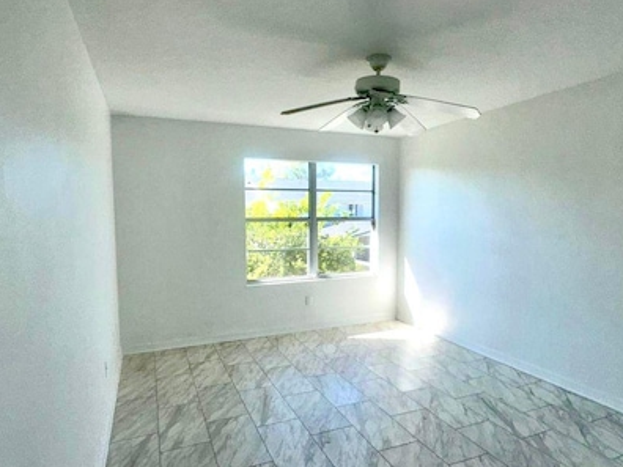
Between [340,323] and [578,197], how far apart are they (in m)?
2.93

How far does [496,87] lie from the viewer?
3130mm

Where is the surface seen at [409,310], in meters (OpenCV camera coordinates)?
(1.26, 0.98, 5.02)

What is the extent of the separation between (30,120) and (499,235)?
12.1 feet

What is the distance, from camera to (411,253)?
4.96 metres

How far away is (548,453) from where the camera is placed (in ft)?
7.64

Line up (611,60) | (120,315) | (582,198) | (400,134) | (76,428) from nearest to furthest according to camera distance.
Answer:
(76,428) < (611,60) < (582,198) < (120,315) < (400,134)

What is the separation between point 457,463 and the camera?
2248 millimetres

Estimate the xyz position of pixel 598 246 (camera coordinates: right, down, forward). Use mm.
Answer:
(2177, 98, 2975)

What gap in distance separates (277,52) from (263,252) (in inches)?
103

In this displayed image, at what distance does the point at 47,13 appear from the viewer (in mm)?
1505

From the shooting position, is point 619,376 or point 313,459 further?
point 619,376

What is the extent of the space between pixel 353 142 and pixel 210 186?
71.2 inches

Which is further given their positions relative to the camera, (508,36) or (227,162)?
(227,162)

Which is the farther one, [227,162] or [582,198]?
[227,162]

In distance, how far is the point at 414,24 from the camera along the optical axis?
6.82ft

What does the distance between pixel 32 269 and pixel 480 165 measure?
3.83 m

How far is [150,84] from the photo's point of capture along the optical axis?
301cm

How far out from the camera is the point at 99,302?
2.56 m

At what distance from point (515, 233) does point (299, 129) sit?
8.35ft

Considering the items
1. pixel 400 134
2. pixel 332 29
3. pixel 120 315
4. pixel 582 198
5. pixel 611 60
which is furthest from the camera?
pixel 400 134

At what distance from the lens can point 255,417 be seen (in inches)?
110

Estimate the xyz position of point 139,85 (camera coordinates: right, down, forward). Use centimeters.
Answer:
(-129, -111, 305)
